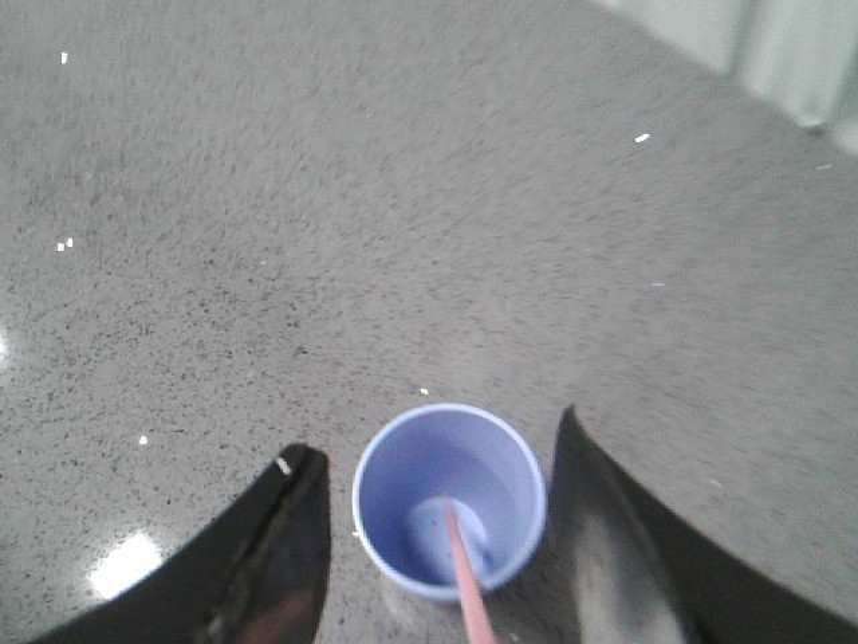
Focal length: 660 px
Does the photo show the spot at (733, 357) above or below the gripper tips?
In the photo, the spot at (733, 357) is above the gripper tips.
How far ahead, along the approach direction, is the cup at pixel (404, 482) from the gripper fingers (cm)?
Something like 17.7 cm.
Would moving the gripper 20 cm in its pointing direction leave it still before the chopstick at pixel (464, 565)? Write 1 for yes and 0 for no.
0
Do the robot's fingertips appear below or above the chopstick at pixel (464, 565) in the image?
In the image, the robot's fingertips are above the chopstick at pixel (464, 565).
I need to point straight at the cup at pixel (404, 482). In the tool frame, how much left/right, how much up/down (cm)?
Move the gripper 1.4 cm to the left and 12.5 cm down.
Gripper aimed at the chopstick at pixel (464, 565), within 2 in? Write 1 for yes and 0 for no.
0
